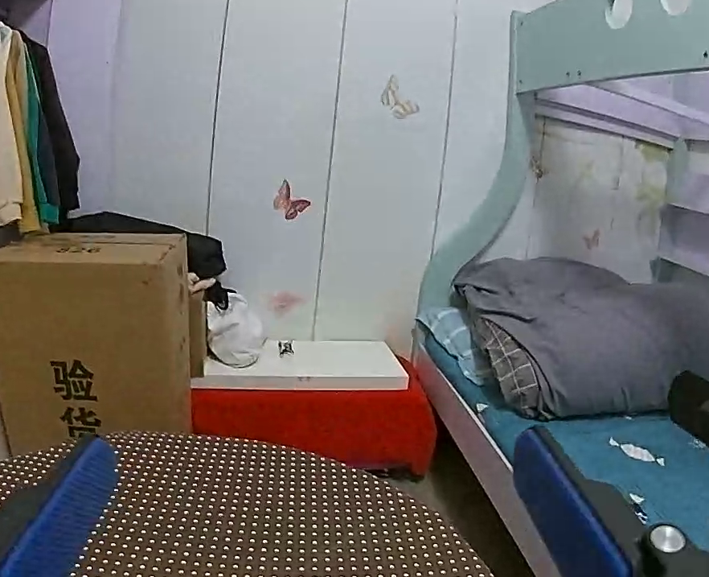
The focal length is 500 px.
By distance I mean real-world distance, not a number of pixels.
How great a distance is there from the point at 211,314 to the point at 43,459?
1.022 metres

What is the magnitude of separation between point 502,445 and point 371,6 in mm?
1442

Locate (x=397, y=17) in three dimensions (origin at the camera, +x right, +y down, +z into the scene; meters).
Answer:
(0.167, -0.944, 1.540)

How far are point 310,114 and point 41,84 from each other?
880 mm

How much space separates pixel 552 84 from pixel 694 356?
0.965 m

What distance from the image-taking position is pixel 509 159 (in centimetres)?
172.4

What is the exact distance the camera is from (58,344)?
3.017ft

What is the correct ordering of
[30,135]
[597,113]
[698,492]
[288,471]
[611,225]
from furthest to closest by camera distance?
[611,225]
[597,113]
[30,135]
[698,492]
[288,471]

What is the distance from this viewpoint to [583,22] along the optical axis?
117.6 centimetres

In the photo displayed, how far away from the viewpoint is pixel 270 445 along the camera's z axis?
1.912 ft

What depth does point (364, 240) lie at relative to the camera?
1.733 meters

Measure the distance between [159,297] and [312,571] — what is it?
707mm

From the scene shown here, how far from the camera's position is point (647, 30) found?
0.921m

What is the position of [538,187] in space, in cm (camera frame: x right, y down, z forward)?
(71.2, -38.8, 178.8)

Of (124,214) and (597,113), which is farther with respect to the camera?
(597,113)

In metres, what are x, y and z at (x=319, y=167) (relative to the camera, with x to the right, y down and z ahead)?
(-0.115, -0.408, 1.637)

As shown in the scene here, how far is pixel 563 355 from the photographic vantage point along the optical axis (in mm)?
1233

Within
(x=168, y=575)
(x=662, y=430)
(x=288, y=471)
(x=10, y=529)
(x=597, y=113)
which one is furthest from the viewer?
(x=597, y=113)

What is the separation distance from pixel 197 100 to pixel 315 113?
0.399m

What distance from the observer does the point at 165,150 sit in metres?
1.517

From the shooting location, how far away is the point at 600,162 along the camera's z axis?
5.905 feet

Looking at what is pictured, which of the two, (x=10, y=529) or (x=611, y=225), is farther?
(x=611, y=225)

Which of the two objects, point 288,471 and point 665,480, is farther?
point 665,480
